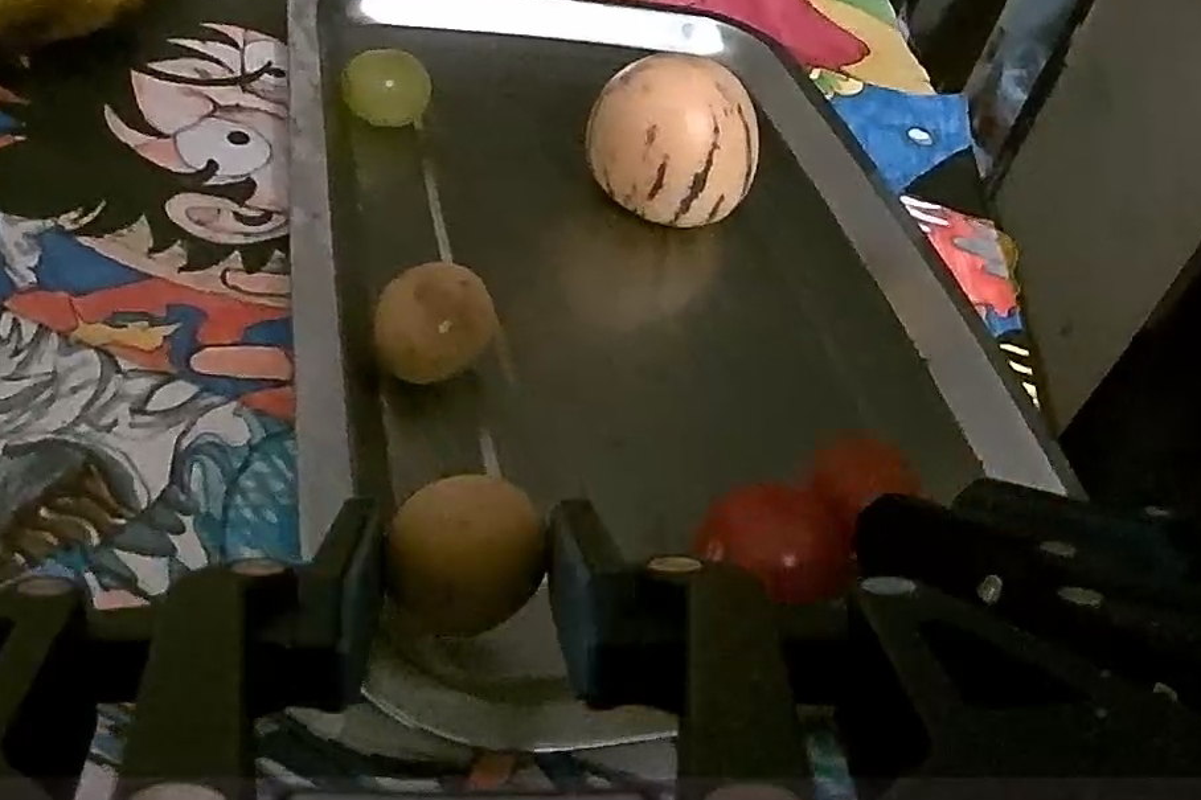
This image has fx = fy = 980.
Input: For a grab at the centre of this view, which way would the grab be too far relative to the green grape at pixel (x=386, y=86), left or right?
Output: Right
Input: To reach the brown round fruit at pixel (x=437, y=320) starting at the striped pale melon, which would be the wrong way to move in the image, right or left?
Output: Right
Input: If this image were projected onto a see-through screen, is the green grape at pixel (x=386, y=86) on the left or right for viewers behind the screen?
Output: Right
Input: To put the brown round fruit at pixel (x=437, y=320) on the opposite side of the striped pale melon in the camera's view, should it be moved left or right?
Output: Right
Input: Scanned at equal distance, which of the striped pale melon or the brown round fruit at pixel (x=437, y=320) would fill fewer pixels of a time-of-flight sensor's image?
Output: The brown round fruit
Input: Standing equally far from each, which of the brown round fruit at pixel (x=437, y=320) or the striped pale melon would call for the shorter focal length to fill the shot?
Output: The striped pale melon
